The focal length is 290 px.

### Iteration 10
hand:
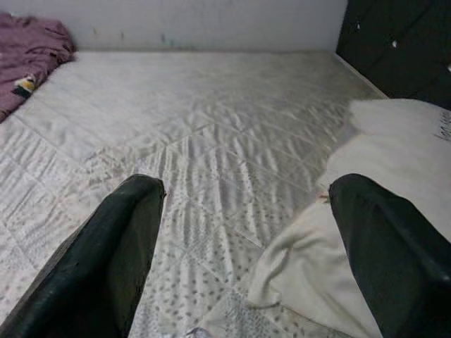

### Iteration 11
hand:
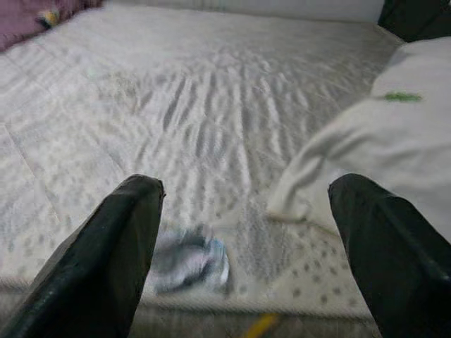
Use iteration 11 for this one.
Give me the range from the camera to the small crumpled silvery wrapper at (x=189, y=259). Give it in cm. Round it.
29

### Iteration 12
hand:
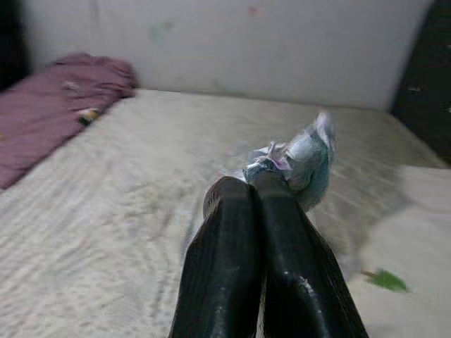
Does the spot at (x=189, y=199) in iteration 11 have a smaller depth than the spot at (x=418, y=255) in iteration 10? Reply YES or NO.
NO
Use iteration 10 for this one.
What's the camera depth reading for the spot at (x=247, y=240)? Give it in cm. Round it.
54
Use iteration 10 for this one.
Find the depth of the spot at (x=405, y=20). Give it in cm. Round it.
94
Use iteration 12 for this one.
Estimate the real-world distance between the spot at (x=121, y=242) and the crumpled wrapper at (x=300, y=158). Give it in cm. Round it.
57
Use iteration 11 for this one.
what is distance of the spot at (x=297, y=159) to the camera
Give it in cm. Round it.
37
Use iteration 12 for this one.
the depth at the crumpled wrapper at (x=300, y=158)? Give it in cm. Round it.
10
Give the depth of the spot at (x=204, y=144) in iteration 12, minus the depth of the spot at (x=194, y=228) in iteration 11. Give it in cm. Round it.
64
